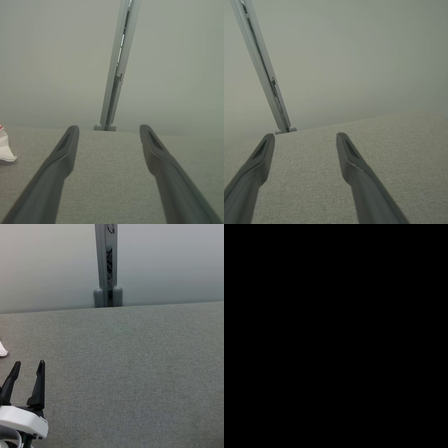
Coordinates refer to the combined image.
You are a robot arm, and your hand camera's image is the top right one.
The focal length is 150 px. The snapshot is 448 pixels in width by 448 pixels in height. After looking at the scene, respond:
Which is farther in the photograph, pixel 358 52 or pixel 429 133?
pixel 358 52

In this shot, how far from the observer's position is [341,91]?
0.711 metres

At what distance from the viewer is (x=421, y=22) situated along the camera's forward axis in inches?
24.72

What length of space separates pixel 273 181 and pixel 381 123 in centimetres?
31.6

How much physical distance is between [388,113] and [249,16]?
711mm

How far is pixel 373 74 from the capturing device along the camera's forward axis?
694 mm

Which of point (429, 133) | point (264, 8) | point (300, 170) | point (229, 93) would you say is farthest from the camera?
point (229, 93)

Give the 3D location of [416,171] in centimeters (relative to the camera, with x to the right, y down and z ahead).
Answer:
(13.3, 10.1, 28.0)

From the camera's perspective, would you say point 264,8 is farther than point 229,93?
No

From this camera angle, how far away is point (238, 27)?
21.81 inches

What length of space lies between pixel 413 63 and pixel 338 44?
0.307 m

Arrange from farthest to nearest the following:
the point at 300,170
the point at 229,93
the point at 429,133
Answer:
1. the point at 229,93
2. the point at 429,133
3. the point at 300,170

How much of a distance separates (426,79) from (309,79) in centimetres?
47.9

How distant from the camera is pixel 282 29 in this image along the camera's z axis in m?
0.585

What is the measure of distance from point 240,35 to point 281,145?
489mm

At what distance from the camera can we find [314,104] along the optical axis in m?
0.729

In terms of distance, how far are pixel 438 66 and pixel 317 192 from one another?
693 mm

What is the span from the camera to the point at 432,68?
27.60 inches

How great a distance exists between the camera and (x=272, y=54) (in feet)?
2.024

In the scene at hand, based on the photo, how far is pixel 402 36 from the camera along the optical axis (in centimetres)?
64.2

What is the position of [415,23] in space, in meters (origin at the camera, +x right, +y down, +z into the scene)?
(0.276, -0.314, 0.628)

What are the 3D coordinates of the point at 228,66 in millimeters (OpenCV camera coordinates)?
(-463, -204, 602)

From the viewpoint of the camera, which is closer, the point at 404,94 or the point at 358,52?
the point at 358,52
